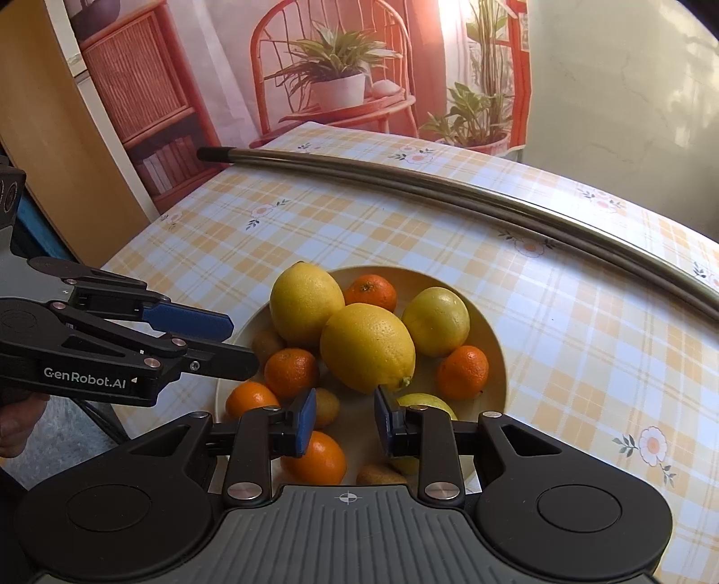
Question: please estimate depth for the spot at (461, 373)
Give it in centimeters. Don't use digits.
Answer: Nineteen centimetres

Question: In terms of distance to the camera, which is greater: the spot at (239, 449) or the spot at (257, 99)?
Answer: The spot at (257, 99)

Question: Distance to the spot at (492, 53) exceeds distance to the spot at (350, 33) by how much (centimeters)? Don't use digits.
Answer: Twelve centimetres

